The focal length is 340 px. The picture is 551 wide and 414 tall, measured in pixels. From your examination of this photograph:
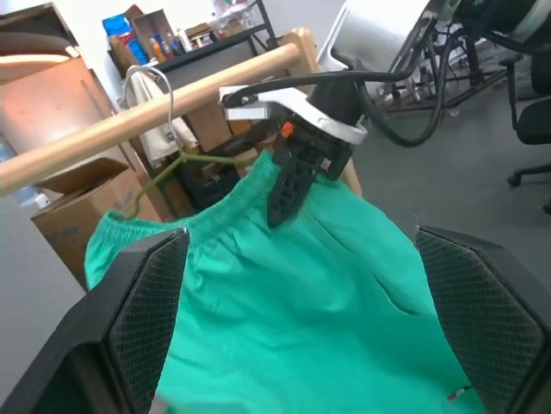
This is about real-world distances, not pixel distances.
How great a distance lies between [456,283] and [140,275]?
0.248 ft

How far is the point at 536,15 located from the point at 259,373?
0.354m

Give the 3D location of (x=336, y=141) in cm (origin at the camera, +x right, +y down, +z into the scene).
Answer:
(4.7, -5.2, 26.2)

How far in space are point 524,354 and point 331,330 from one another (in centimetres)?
24.7

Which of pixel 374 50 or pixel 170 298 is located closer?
pixel 170 298

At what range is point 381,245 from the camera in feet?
0.920

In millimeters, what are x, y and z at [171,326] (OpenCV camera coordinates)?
(-28, 31, 90)

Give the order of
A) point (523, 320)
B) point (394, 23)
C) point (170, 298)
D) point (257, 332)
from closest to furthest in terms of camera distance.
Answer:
point (523, 320)
point (170, 298)
point (394, 23)
point (257, 332)

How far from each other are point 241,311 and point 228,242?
0.063 m

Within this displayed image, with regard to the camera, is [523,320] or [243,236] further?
[243,236]

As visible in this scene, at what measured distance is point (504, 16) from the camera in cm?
25.1

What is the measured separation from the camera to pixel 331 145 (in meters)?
0.264

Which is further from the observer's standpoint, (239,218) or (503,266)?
(239,218)

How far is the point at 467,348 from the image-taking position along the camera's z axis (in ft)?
0.262

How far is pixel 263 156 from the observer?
0.952ft

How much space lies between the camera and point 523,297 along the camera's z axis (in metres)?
0.064

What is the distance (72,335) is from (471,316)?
83 mm

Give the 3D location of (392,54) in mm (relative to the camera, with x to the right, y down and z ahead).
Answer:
(79, -105, 229)

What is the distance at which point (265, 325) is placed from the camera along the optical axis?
306 mm

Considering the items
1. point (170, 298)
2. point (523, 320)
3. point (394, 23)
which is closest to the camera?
point (523, 320)

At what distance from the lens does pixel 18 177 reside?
1.016 feet

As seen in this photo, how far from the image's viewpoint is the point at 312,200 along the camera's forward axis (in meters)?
0.294

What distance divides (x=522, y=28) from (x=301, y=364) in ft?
1.054
